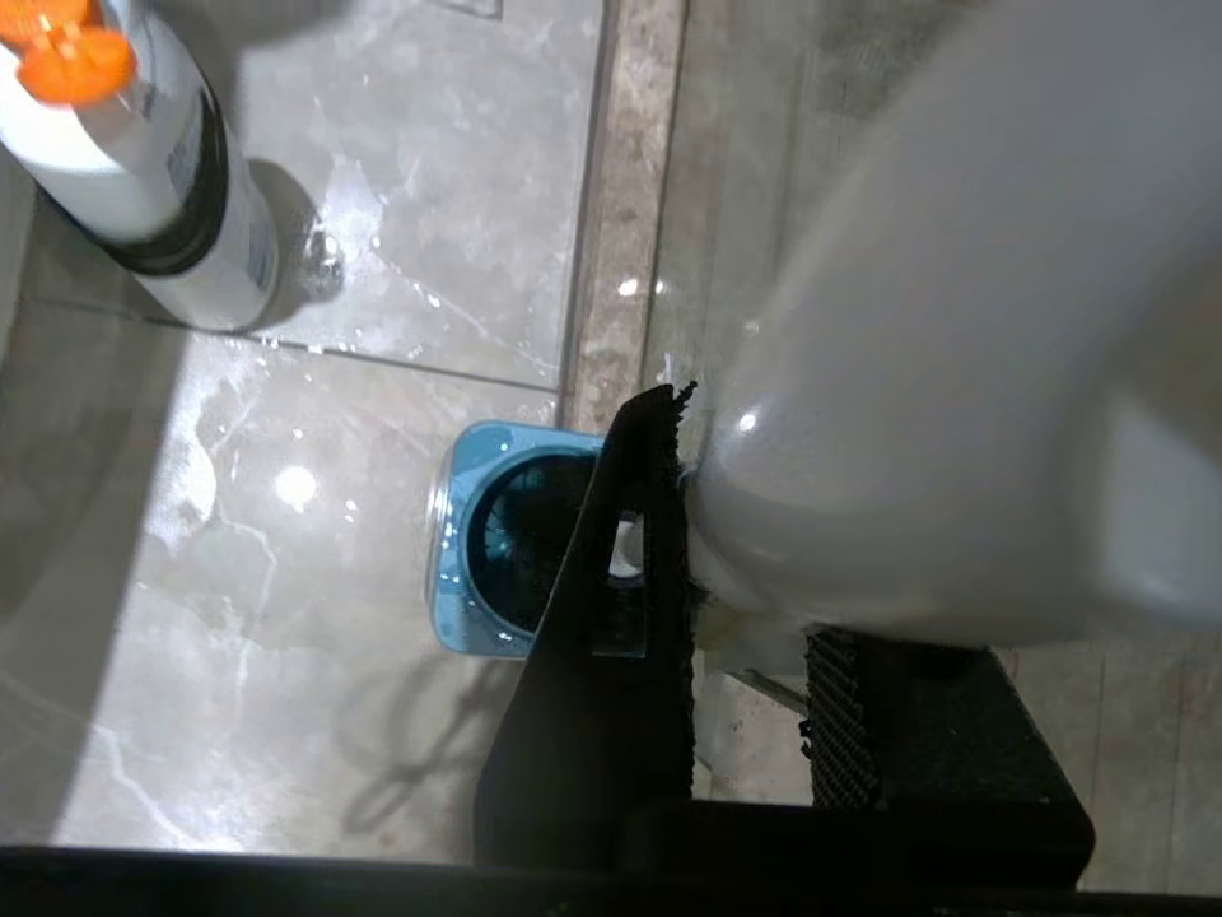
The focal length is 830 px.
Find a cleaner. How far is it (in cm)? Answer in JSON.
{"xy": [99, 99], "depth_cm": 22.4}
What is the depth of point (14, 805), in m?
0.452
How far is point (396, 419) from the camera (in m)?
0.515
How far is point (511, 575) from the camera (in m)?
0.353
